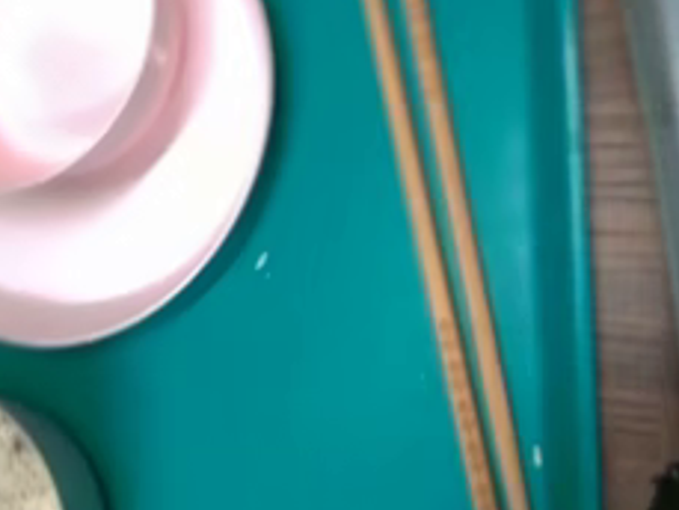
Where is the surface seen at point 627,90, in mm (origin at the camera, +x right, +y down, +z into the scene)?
(89, -53, 320)

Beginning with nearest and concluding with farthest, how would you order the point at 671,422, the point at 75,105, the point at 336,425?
the point at 671,422
the point at 336,425
the point at 75,105

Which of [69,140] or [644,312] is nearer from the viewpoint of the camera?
[644,312]

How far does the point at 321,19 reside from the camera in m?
0.347

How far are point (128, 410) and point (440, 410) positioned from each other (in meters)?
0.117

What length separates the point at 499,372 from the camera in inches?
12.75

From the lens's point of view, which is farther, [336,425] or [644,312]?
[336,425]

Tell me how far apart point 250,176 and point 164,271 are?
0.049 m

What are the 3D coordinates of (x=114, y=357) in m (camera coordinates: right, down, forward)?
(-0.087, 0.039, 0.367)

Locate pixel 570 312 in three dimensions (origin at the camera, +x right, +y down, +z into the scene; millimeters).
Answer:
(69, 17, 312)

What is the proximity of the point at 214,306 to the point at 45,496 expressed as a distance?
0.319 ft

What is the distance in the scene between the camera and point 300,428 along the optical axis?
34.5 cm

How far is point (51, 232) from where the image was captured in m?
0.370

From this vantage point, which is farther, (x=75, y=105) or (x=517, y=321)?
(x=75, y=105)

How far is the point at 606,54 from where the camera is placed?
1.055 ft

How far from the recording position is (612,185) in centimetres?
32.0

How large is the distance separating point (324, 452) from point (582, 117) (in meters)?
0.140

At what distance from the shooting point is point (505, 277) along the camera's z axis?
1.073 feet

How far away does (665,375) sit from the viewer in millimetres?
314

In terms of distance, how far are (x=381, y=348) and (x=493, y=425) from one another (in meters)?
0.043

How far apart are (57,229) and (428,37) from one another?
15.9 cm

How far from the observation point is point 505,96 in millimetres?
329

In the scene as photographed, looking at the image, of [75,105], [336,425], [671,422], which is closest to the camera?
[671,422]
